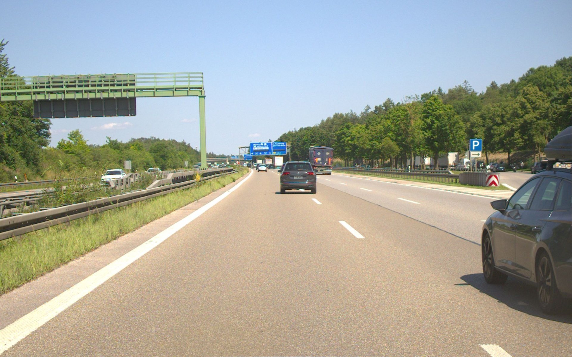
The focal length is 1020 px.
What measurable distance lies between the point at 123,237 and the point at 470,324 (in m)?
11.0

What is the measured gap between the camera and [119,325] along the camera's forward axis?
32.9 feet

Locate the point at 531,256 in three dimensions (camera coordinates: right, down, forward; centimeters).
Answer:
(261, 85, 1074)

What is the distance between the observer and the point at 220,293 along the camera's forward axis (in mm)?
12456

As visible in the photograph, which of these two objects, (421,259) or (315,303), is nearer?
(315,303)

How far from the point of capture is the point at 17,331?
9619 mm

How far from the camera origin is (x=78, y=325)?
9.96 m

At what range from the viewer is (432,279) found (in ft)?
46.0

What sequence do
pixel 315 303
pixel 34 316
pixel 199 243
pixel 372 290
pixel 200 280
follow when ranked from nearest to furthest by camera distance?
pixel 34 316 → pixel 315 303 → pixel 372 290 → pixel 200 280 → pixel 199 243

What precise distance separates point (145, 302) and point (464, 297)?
3778 mm

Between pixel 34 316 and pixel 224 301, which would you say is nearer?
pixel 34 316

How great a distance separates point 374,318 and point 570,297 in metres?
2.25

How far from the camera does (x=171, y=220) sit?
28675mm

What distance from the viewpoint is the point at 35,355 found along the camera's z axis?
843cm

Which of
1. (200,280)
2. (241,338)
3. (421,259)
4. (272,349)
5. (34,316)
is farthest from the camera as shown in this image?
(421,259)

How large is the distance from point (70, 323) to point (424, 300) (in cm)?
413

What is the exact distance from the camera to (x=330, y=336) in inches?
370

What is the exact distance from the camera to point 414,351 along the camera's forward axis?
867 cm

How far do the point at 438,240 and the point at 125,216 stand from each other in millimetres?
8113

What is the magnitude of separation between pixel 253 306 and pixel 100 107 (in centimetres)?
7039

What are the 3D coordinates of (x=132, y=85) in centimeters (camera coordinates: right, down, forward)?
(-1188, -697, 7998)

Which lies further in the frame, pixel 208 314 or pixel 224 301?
pixel 224 301

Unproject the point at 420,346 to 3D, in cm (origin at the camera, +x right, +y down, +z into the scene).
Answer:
(118, 148, 886)
